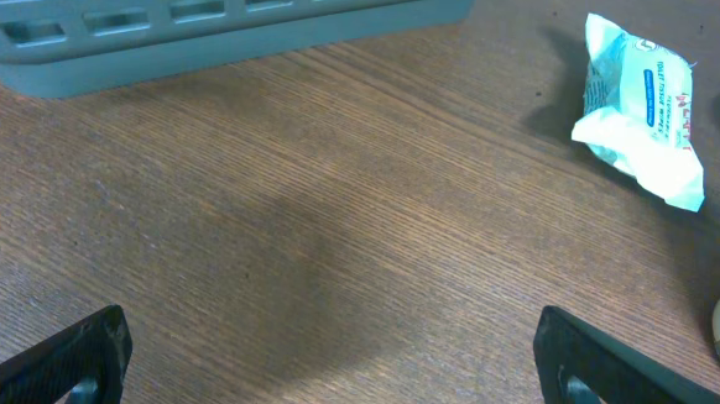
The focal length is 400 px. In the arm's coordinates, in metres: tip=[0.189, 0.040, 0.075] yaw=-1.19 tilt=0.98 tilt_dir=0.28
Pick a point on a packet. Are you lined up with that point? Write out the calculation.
Packet: pixel (641, 108)
Spot straight below the gripper: (303, 369)
Offset right in the image: about 0.180 m
Offset up in the image: about 0.133 m
Image right, in the arm's axes = (cos(yaw), sin(yaw)) = (cos(-1.19), sin(-1.19)) = (0.372, -0.928)
Image up, in the arm's axes = (-sin(yaw), cos(yaw)) = (0.928, 0.372)
Move = offset right * image right + offset up * image up = 0.180 * (0.372, -0.928) + 0.133 * (0.928, 0.372) = (0.190, -0.118) m
Goal = tip + move = (0.189, 0.040) + (0.190, -0.118) = (0.379, -0.078) m
Distance to move = sqrt(0.190^2 + (-0.118)^2) = 0.224 m
Lined up (within 0.02 m)? 0.224 >= 0.02, so no
